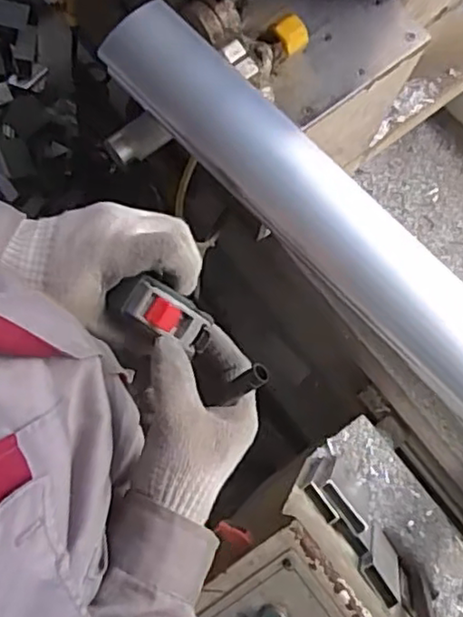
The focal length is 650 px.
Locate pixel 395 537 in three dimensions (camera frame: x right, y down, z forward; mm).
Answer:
(252, 353, 1007)

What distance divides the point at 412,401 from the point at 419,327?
1.527 ft

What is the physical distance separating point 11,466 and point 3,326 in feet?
0.228

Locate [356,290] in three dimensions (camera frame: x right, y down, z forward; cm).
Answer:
(11.2, -1.6, 59.1)

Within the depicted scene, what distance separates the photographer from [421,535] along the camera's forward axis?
3.318 feet

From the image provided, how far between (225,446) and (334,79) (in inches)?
17.18

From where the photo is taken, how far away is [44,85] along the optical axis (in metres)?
1.314

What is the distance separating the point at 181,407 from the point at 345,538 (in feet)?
1.743

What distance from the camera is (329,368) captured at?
127.7cm

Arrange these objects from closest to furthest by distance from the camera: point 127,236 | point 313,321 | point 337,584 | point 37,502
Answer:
1. point 37,502
2. point 127,236
3. point 337,584
4. point 313,321

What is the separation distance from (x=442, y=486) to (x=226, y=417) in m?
0.713

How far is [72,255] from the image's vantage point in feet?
1.493

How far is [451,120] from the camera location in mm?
1162

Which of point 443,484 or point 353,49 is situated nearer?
point 353,49

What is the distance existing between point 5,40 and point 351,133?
2.884 feet

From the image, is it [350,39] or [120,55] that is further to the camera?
[350,39]

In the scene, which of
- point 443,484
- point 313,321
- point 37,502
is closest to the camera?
point 37,502

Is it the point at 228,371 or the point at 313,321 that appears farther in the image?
the point at 313,321

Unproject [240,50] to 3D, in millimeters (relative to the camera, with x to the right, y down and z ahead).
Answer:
(8, -251, 640)

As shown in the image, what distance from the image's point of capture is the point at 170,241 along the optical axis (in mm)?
455

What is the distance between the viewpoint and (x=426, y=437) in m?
1.018

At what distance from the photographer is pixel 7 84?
4.212 ft

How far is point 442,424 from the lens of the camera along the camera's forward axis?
995mm
